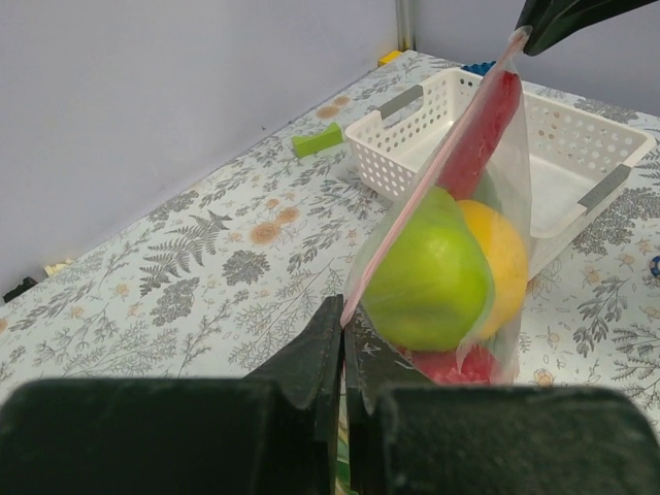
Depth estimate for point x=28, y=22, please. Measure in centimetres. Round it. ~49 cm
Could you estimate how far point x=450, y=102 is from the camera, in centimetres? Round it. ~66 cm
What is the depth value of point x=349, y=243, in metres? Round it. ~0.55 m
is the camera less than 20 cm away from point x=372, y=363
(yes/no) yes
